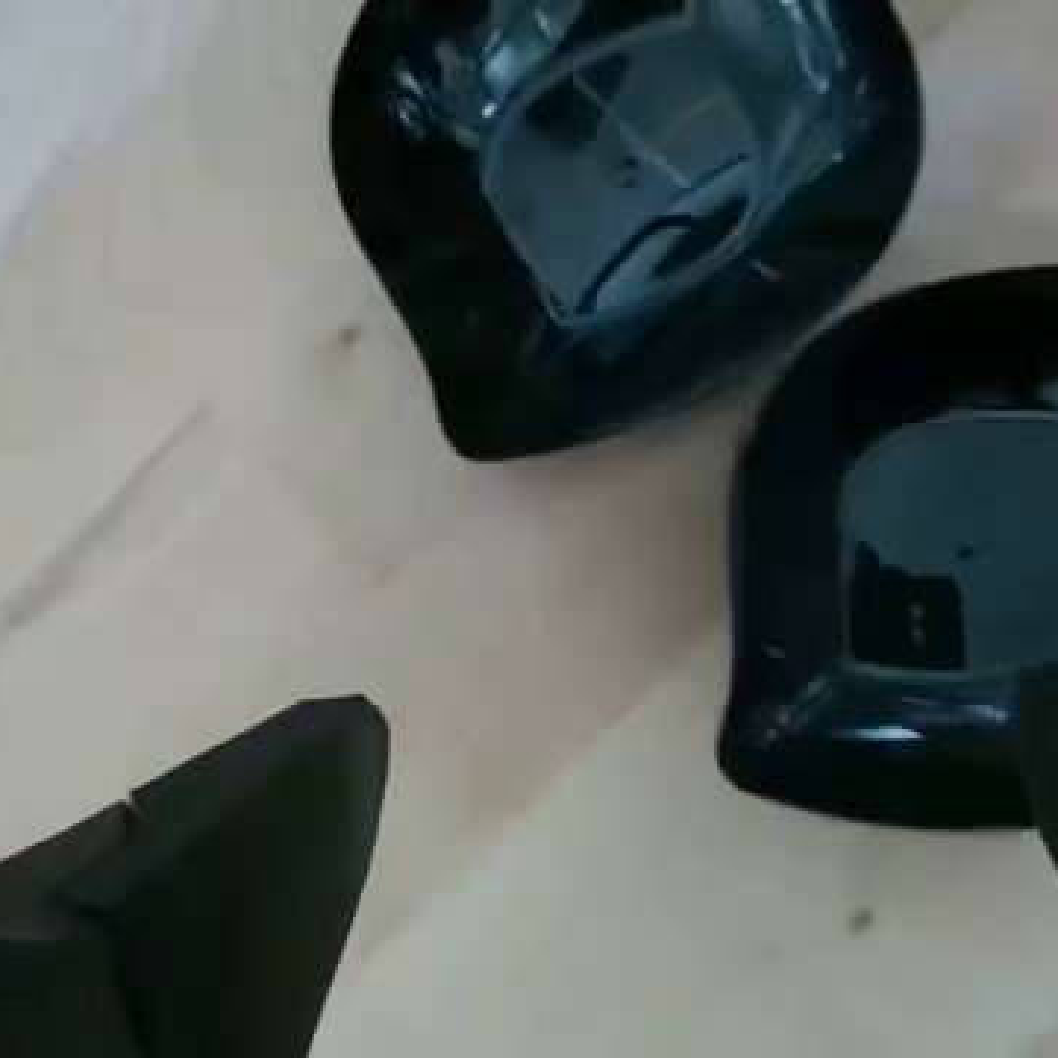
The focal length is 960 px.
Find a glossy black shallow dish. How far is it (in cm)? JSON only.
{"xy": [1024, 486], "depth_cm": 14.1}
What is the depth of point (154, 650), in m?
0.17
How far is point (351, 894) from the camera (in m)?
0.10
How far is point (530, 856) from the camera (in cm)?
17.1
